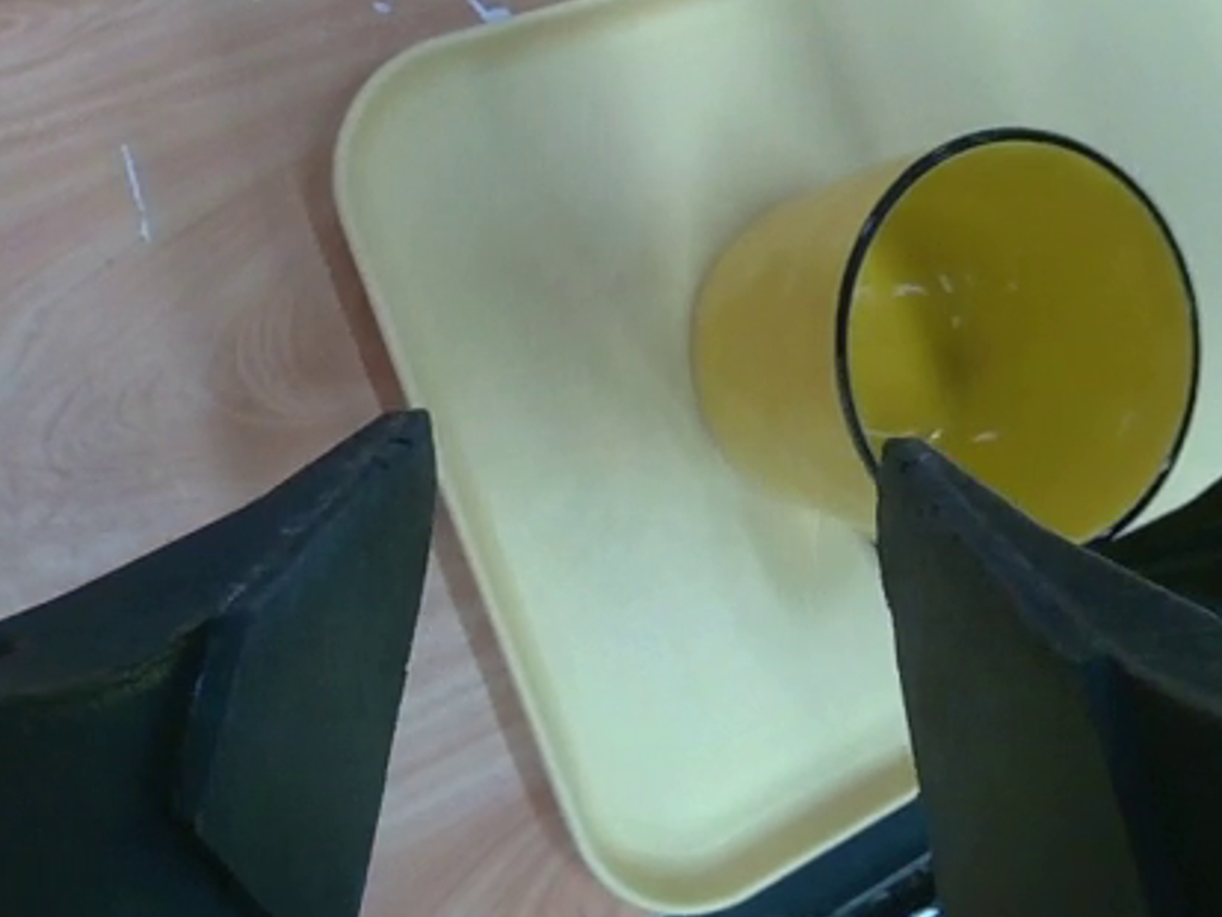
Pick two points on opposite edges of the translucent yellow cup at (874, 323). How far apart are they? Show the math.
Real span ≈ 11.3 cm
Edges: (698, 311), (1196, 345)
Span in the image = sqrt((1196 - 698)^2 + (345 - 311)^2) = 499 px
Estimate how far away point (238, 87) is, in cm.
26.3
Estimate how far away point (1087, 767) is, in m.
0.08
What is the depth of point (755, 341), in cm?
25.6
